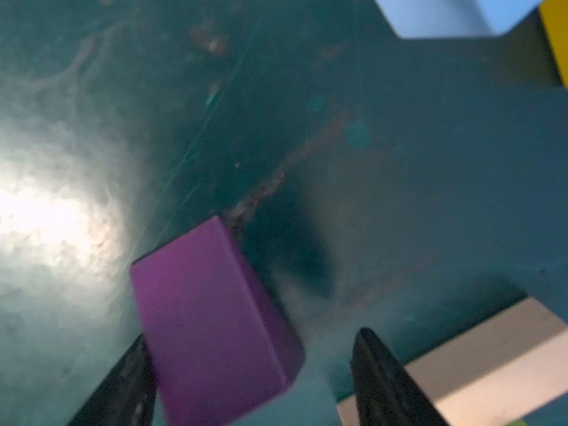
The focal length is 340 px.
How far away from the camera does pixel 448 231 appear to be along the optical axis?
0.356 ft

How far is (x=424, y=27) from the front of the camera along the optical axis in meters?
0.071

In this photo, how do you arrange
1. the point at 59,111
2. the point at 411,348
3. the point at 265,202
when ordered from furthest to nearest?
1. the point at 411,348
2. the point at 265,202
3. the point at 59,111

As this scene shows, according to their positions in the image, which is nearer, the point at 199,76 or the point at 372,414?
the point at 199,76

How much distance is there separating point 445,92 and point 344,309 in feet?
0.214

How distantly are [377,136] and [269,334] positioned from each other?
5.4 centimetres

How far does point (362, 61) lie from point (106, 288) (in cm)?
8.7

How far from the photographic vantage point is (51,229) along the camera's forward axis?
80 millimetres

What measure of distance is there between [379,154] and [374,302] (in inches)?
1.77

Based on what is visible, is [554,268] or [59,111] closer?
[59,111]

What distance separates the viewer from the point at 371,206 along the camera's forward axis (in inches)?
3.89

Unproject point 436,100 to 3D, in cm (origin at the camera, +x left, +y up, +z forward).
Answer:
(-4.0, 2.8, 9.1)

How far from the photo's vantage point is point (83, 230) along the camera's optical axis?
3.23 inches

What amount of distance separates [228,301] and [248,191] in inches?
1.02

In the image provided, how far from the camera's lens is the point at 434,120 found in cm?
9.3

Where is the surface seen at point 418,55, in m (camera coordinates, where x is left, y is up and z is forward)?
(-0.034, 0.037, 0.085)

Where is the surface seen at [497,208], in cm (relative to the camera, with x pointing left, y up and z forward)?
(-6.3, 0.2, 10.9)

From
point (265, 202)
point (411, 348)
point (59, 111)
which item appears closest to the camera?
point (59, 111)

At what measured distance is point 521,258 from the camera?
0.120m

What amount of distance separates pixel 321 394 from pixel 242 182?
0.077m

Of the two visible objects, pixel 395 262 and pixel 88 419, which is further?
pixel 395 262

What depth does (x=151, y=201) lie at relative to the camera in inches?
3.28

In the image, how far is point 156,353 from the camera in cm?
8.4
